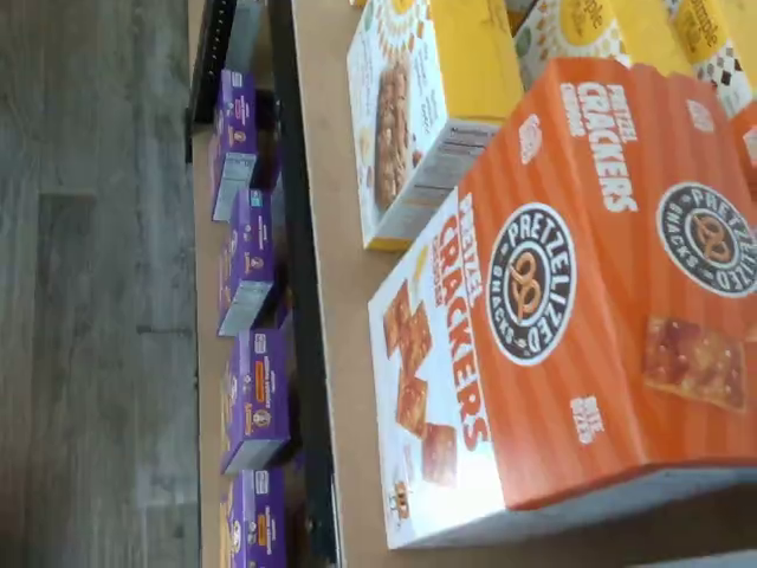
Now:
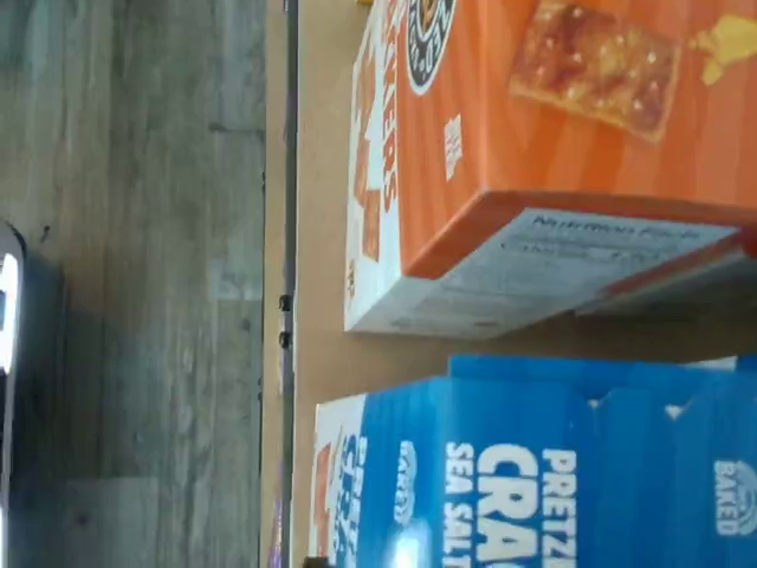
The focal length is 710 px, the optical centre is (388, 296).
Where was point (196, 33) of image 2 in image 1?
[123, 242]
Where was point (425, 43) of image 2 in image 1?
[524, 327]
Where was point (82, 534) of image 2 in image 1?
out of view
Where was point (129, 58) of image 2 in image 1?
[55, 268]
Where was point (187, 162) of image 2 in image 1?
[115, 366]
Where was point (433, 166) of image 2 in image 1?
[555, 427]
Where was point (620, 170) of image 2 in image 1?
[729, 439]
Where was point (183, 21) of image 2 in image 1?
[110, 231]
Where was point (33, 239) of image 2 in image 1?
out of view
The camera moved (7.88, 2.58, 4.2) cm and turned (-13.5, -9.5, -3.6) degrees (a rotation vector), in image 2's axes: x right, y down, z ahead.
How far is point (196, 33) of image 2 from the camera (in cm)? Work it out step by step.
In image 1: (123, 242)
Lens distortion: small
Without the rotation = (123, 242) rotated by (13.5, 9.5, 3.6) degrees = (251, 61)
Parallax in x = 251 - 196 = 55 px
Pixels from centre = 251 - 388 = -137 px
Depth = (focal length * move right - pixels from centre * move ahead) / parallax = (710 * 7.88 - (-137) * 4.2) / 55 = (5594.8 - (-575.4)) / 55 = 6170.2 / 55 = 112.2 cm
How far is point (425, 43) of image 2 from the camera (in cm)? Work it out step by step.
In image 1: (524, 327)
Lens distortion: small
Without the rotation = (524, 327) rotated by (13.5, 9.5, 3.6) degrees = (658, 168)
Parallax in x = 658 - 425 = 233 px
Pixels from centre = 658 - 388 = 270 px
Depth = (focal length * move right - pixels from centre * move ahead) / parallax = (710 * 7.88 - 270 * 4.2) / 233 = (5594.8 - 1134) / 233 = 4460.8 / 233 = 19.1 cm
